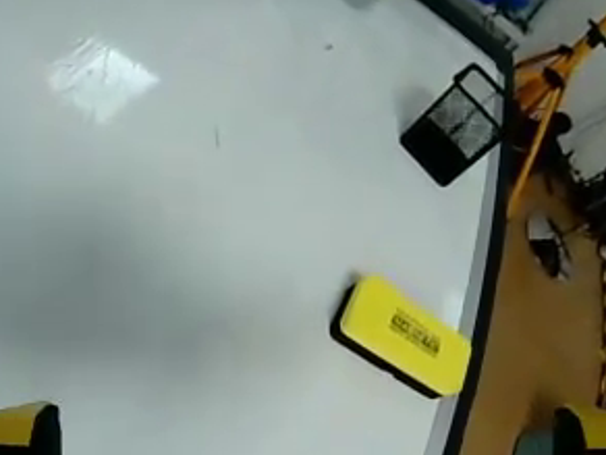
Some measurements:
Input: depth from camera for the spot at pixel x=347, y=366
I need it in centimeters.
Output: Somewhere near 29.8 centimeters.
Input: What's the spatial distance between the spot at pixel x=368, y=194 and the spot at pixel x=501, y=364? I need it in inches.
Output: It's about 53.0 inches.
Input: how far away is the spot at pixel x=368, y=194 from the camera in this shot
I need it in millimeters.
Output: Around 388 millimeters.
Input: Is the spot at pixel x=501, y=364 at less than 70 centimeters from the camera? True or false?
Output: false
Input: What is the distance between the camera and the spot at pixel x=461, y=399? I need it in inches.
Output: The depth is 12.9 inches.
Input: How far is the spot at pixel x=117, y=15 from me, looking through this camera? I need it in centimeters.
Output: 36.3 centimeters from the camera.
